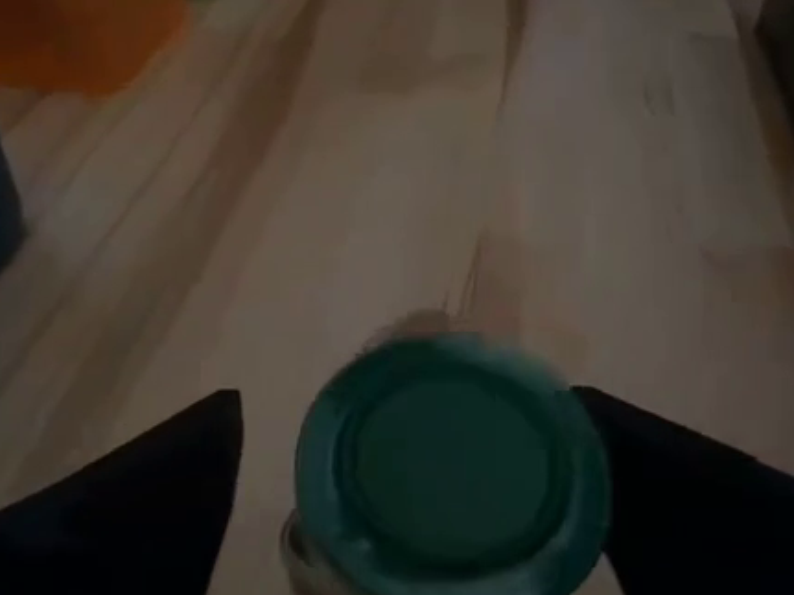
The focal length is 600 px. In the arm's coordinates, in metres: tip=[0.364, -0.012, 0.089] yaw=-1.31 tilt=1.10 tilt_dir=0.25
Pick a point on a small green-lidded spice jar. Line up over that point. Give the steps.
Small green-lidded spice jar: pixel (444, 536)
Going straight down, the gripper lands at: (407, 419)
Error right in the image ≈ 0.003 m
Error up in the image ≈ -0.026 m
Image right, in the arm's axes = (cos(yaw), sin(yaw)) = (cos(-1.31), sin(-1.31)) = (0.258, -0.966)
Image up, in the arm's axes = (-sin(yaw), cos(yaw)) = (0.966, 0.258)
Move = error right × image right + error up × image up = 0.003 × (0.258, -0.966) + (-0.026) × (0.966, 0.258) = (-0.024, -0.010) m
Target = tip + move = (0.364, -0.012) + (-0.024, -0.010) = (0.340, -0.022) m
Distance to move = √((-0.024)² + (-0.010)²) = 0.026 m
Lined up before the move (within 0.02 m)? 0.026 ≥ 0.02, so no
